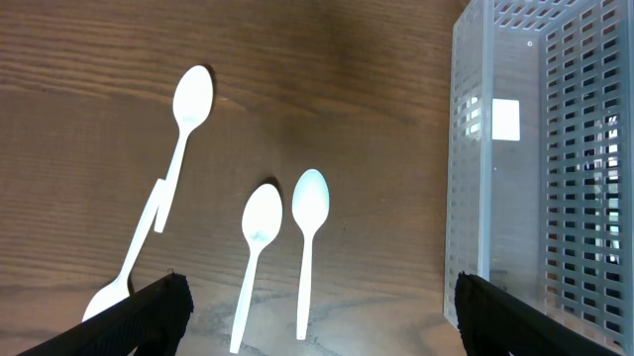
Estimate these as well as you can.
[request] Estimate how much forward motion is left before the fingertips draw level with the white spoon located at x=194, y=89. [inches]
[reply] About 10.1 inches along the axis.
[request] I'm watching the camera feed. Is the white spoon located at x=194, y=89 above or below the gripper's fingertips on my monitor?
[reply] The white spoon located at x=194, y=89 appears above the gripper's fingertips in the picture.
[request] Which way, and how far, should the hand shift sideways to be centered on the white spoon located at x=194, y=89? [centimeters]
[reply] 12.4 centimeters left.
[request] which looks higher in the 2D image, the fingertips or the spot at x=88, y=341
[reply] In the 2D image, the fingertips appear higher than the spot at x=88, y=341.
